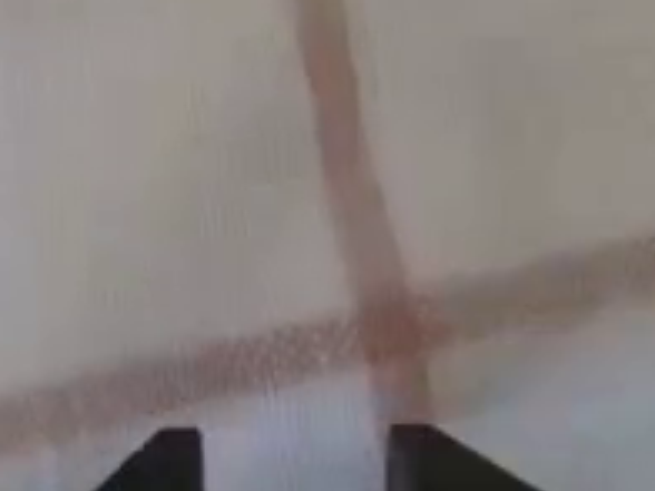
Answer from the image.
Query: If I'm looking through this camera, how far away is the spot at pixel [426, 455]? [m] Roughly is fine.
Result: Somewhere near 0.10 m.
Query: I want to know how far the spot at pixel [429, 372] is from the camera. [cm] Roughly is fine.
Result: About 13 cm.
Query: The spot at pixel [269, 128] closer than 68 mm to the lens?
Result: no
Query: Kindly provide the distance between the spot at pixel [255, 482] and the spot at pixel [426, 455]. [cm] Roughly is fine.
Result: I get 4 cm.
